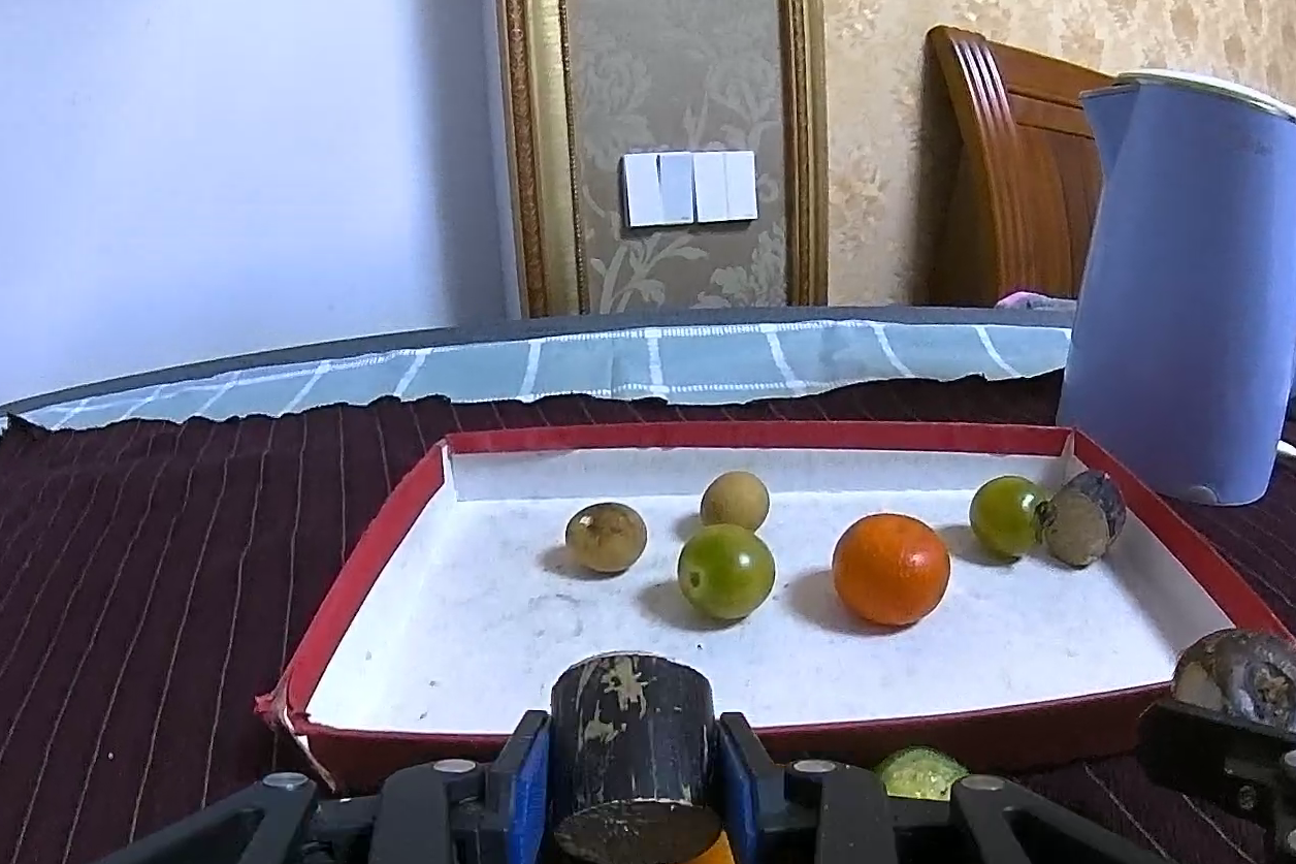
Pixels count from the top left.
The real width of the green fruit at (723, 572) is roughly 33 millimeters.
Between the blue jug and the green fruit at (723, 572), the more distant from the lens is the blue jug.
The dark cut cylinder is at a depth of 134 millimeters.
